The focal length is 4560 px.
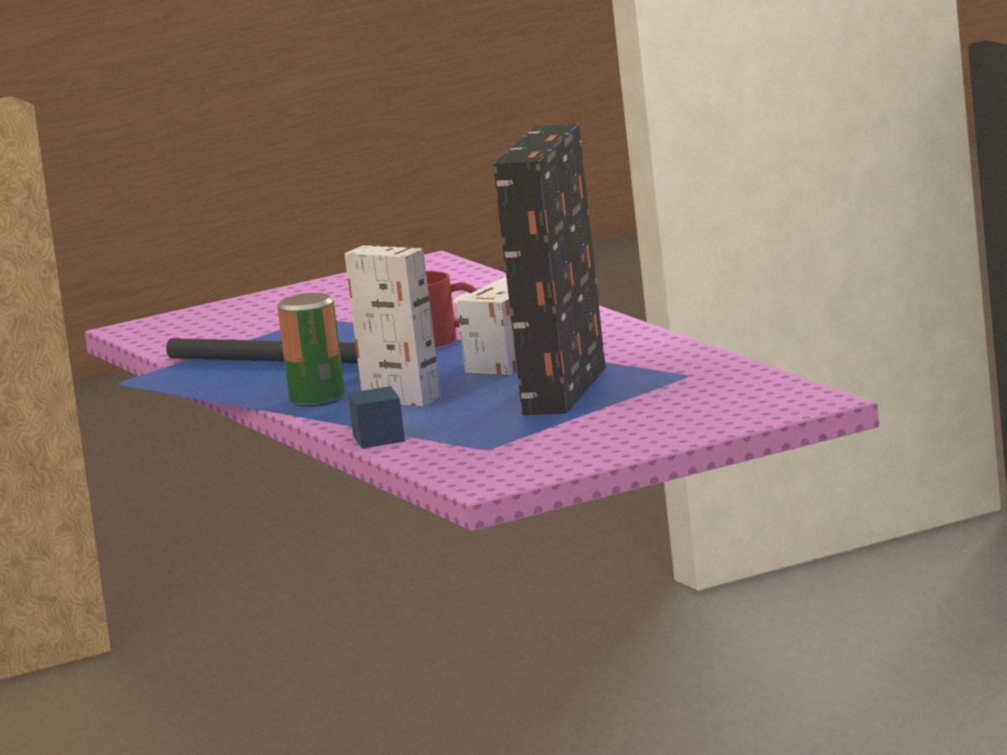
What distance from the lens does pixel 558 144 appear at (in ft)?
16.911

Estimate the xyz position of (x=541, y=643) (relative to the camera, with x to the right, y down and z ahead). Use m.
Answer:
(0.056, 0.390, 6.704)

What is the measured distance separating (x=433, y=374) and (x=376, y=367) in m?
0.067

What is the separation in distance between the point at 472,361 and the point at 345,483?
2309mm

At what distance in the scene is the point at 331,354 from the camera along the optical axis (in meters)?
5.290

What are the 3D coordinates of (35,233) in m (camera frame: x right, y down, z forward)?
(-0.688, -0.212, 6.711)

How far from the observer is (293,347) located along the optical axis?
5.284 m

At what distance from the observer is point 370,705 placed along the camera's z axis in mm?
6518

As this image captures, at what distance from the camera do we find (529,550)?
7159mm

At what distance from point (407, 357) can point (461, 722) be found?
1.266m

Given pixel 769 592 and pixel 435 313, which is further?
pixel 769 592

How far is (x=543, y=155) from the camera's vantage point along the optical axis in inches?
200.69

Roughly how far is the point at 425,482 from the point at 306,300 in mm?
429

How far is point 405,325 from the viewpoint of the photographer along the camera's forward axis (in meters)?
5.228

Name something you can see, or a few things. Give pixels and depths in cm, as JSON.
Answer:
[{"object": "can", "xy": [311, 349], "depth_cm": 527.9}]

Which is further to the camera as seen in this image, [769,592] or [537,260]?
[769,592]

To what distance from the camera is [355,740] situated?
637.7 cm

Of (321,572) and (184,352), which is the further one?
(321,572)
